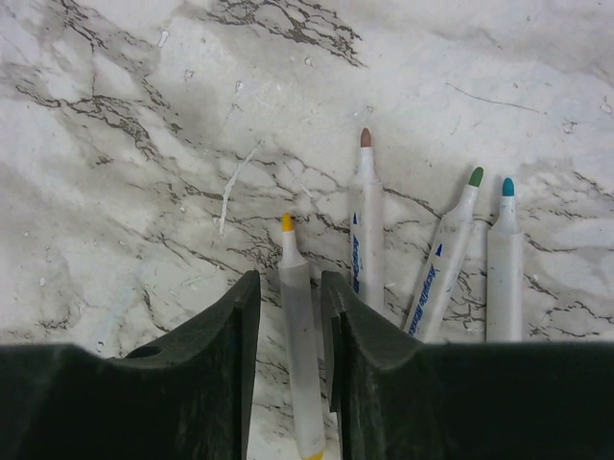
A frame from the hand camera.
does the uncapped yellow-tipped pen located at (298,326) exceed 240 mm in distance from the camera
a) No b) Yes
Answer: a) No
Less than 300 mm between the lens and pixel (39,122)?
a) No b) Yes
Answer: b) Yes
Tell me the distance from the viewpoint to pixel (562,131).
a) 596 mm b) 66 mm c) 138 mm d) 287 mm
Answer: c) 138 mm
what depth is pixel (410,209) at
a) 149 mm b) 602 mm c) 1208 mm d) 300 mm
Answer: a) 149 mm
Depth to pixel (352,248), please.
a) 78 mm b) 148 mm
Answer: b) 148 mm
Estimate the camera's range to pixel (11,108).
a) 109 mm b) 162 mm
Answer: b) 162 mm
